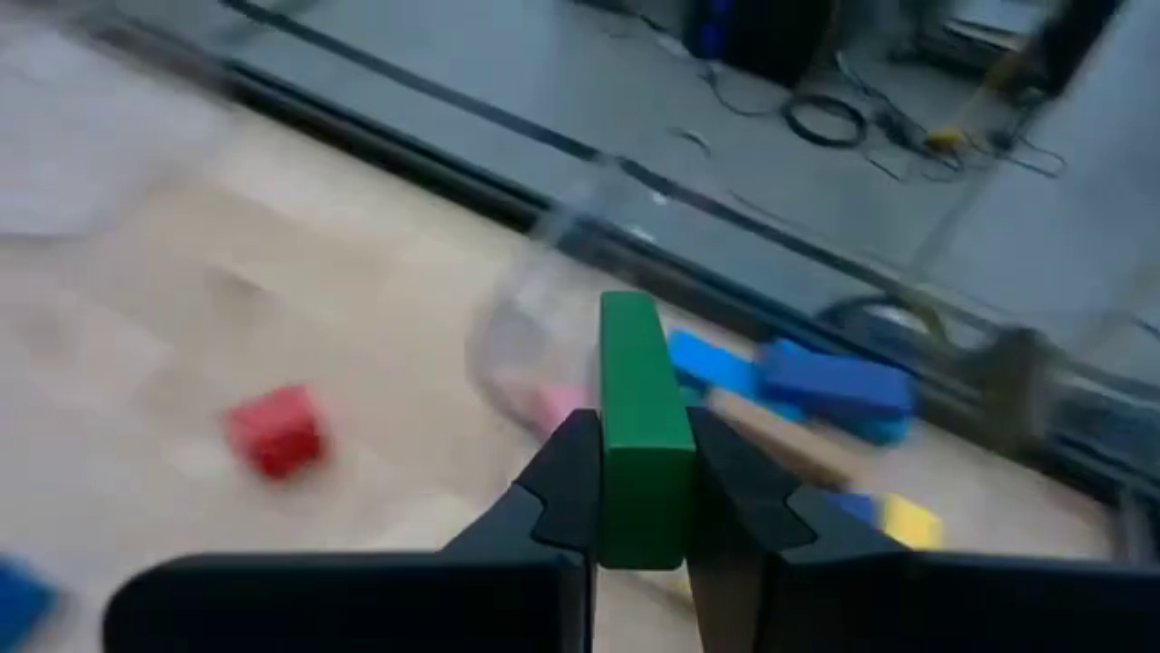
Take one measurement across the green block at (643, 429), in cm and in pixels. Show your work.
Physical size ≈ 1.4 cm
Edge pixels: (602, 429), (689, 429)
Size in pixels = 689 − 602 = 87 px
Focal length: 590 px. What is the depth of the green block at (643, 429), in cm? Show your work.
Distance = focal length × physical size ÷ size in pixels = 590 × 1.4 ÷ 87 = 9.5 cm
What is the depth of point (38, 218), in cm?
31.5
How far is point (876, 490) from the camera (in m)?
0.296
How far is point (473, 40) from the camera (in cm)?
204.5
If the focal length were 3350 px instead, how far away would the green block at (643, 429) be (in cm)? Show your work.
Distance = focal length × physical size ÷ size in pixels = 3350 × 1.4 ÷ 87 = 53.9 cm
